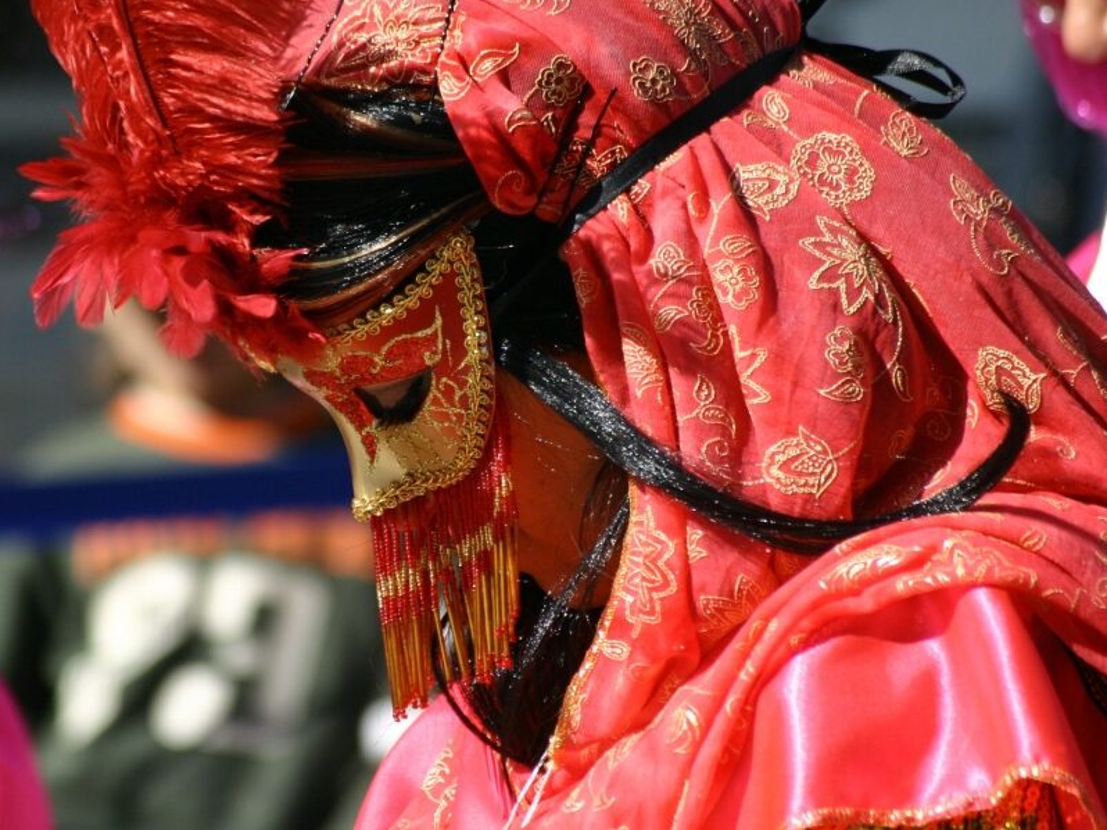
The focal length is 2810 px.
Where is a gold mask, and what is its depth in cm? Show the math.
Location: (430, 469)
Opposite edges: (425, 264), (451, 678)
Span in the image = sqrt((451 - 425)^2 + (678 - 264)^2) = 415 px
Physical span: about 17.0 cm
Depth = focal length * physical span / span in the image = 2810 * 17.0 / 415 = 115.1 cm
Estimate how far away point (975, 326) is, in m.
1.07
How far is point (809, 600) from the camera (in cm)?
105.5
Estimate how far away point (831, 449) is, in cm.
106.7
